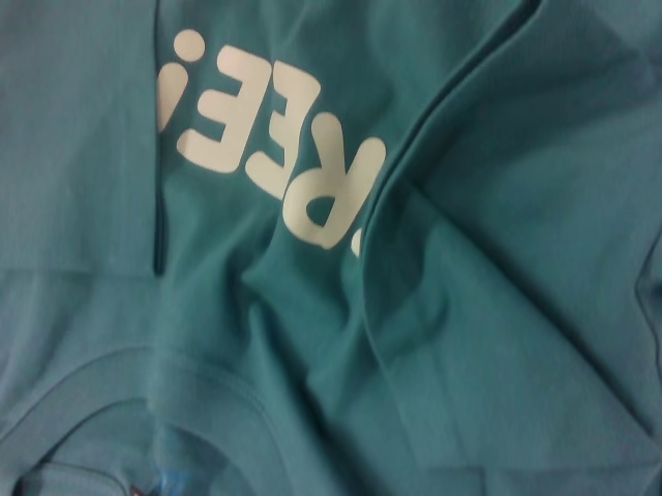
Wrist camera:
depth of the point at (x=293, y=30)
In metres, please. 0.26
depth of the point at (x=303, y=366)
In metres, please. 0.25
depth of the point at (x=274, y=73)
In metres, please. 0.27
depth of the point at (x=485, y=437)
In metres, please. 0.22
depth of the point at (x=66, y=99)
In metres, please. 0.31
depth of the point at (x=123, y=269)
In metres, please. 0.29
